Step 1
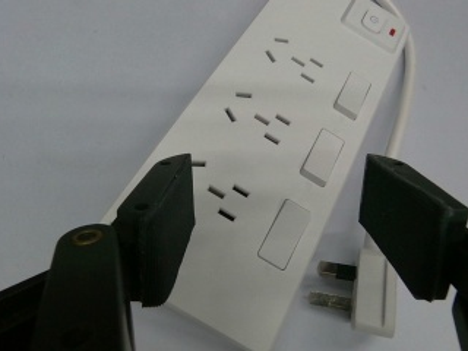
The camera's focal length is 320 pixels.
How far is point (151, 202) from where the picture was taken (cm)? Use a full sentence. The camera's distance to point (151, 202) comes out to 7.7 centimeters.
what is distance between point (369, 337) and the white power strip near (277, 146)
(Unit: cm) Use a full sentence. The Euclidean distance from point (369, 337) to the white power strip near (277, 146) measures 10.5 centimeters.
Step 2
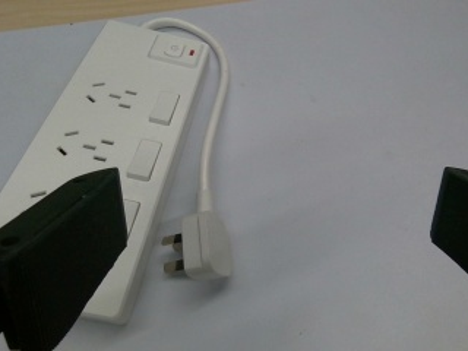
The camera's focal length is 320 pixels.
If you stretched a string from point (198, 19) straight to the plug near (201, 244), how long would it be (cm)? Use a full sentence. The vector from point (198, 19) to the plug near (201, 244) has a length of 23.0 centimeters.
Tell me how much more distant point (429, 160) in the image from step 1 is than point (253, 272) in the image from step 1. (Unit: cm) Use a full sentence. The depth of point (429, 160) in the image from step 1 minus the depth of point (253, 272) in the image from step 1 comes out to 6.0 centimeters.
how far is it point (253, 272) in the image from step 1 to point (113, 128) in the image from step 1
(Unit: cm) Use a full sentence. The estimated distance from point (113, 128) in the image from step 1 to point (253, 272) in the image from step 1 is 10.2 centimeters.
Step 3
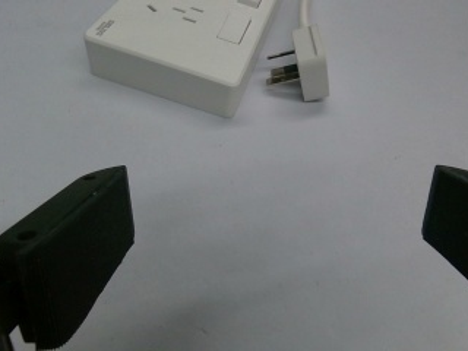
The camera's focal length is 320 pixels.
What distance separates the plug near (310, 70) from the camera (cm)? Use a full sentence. Relative to the camera, the plug near (310, 70) sits at a depth of 17.5 centimeters.
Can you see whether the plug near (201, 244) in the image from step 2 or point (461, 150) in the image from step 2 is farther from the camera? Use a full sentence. Between the plug near (201, 244) in the image from step 2 and point (461, 150) in the image from step 2, the object deeper in the scene is point (461, 150) in the image from step 2.
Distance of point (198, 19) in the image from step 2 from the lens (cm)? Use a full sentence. The picture puts point (198, 19) in the image from step 2 at a depth of 30.6 centimeters.
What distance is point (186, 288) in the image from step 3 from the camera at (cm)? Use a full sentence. The z-distance from the camera to point (186, 288) in the image from step 3 is 12.9 centimeters.
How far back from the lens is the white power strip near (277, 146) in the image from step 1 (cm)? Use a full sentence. Looking through the camera, the white power strip near (277, 146) in the image from step 1 is about 15.1 centimeters away.
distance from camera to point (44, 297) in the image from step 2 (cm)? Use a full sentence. The distance from the camera to point (44, 297) in the image from step 2 is 6.3 centimeters.
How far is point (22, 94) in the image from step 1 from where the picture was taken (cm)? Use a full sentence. In camera coordinates, point (22, 94) in the image from step 1 has a depth of 16.6 centimeters.
